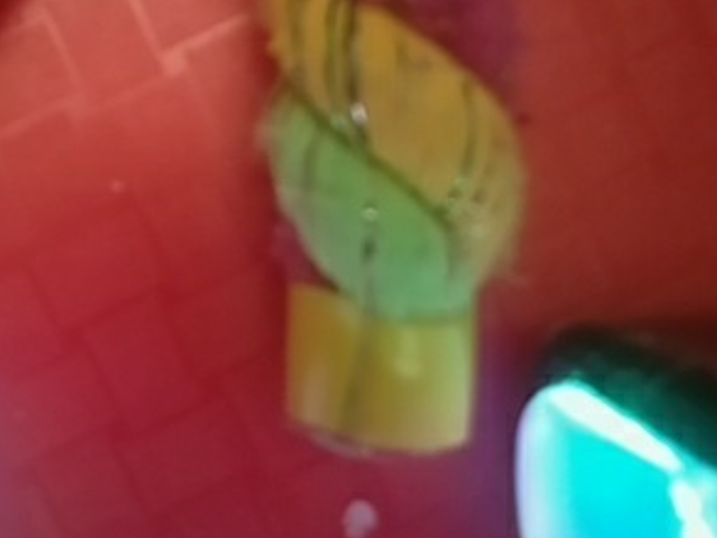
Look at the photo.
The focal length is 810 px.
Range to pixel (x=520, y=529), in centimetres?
7.3 centimetres.
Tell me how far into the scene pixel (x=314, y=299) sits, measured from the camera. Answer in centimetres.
5.6 centimetres.
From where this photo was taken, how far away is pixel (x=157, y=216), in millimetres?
62 millimetres.
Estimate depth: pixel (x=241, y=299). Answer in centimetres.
6.5 centimetres.
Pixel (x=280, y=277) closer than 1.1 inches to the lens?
No.
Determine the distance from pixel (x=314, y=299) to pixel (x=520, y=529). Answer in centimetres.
3.1 centimetres.
